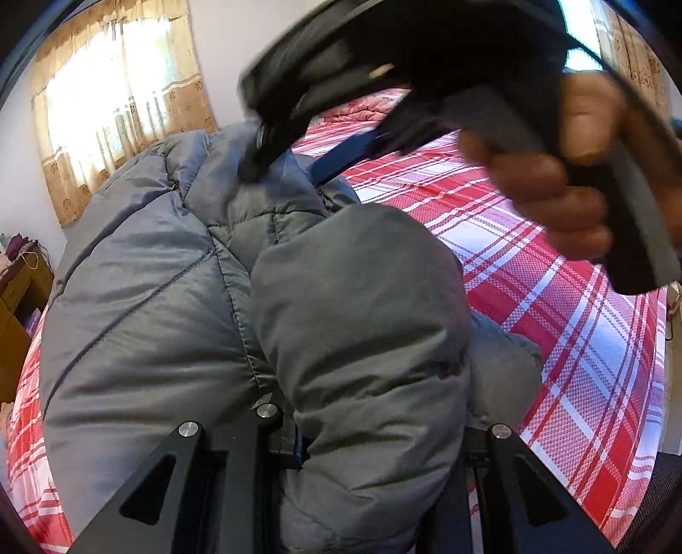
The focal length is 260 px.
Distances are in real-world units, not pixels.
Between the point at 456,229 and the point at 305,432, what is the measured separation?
0.930ft

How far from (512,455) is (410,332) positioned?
0.051m

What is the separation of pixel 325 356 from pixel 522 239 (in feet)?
0.957

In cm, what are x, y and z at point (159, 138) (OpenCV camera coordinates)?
(-144.4, -120.2, 139.3)

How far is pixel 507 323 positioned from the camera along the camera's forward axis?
0.179 meters

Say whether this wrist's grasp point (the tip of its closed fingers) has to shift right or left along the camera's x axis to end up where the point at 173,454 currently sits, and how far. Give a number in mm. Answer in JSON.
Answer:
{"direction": "left", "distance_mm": 48}

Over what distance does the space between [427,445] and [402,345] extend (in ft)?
0.102

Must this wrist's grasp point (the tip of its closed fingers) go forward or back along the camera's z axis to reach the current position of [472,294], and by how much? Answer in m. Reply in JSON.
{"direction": "forward", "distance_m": 0.079}

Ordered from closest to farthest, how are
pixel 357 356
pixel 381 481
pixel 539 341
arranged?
1. pixel 381 481
2. pixel 357 356
3. pixel 539 341

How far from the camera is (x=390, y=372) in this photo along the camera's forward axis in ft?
0.231

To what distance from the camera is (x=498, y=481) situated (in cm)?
4.7

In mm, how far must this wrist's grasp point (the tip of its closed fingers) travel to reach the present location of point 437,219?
246

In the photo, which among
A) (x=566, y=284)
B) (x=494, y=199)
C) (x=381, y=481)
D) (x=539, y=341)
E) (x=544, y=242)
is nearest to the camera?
(x=381, y=481)

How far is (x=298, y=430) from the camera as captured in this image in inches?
2.97

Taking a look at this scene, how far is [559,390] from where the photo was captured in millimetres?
130

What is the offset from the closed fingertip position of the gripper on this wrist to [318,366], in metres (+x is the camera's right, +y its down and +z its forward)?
(-0.008, -0.012, -0.053)

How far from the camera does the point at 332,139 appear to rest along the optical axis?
867 millimetres

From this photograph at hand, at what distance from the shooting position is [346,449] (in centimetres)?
6.6

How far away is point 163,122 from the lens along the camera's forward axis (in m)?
1.344

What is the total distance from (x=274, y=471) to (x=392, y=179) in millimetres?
452

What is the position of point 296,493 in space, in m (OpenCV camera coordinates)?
(-0.015, 0.062, 0.062)

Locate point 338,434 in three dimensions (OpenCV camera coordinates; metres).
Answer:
(-0.002, 0.041, 0.067)

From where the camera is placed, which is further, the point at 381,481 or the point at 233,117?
the point at 233,117

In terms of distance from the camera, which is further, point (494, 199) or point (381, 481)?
point (494, 199)

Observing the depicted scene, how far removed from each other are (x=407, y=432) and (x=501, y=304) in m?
0.179

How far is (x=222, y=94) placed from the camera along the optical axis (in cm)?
154.9

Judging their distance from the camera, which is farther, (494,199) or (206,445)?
(494,199)
